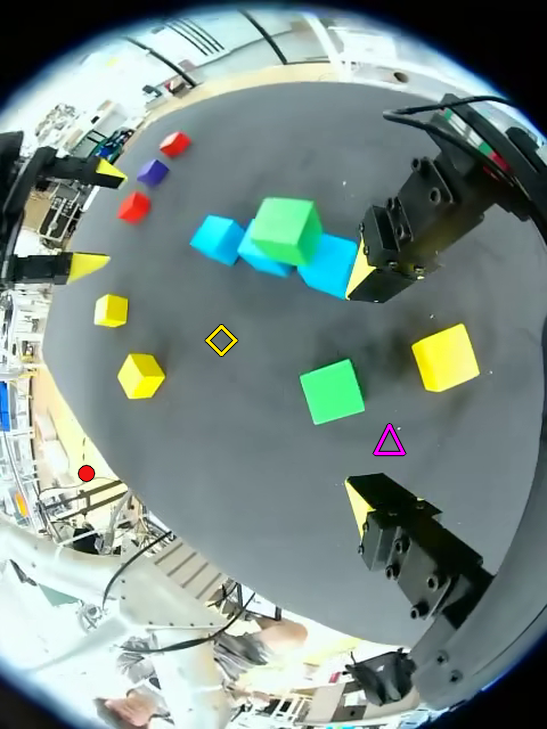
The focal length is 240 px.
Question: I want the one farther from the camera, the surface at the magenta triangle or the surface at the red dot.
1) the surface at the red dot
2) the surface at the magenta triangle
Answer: 1

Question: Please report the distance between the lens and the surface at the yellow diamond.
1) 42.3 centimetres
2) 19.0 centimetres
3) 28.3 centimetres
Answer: 2

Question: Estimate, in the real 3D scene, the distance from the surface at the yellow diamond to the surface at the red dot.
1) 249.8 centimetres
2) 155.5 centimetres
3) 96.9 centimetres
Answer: 1

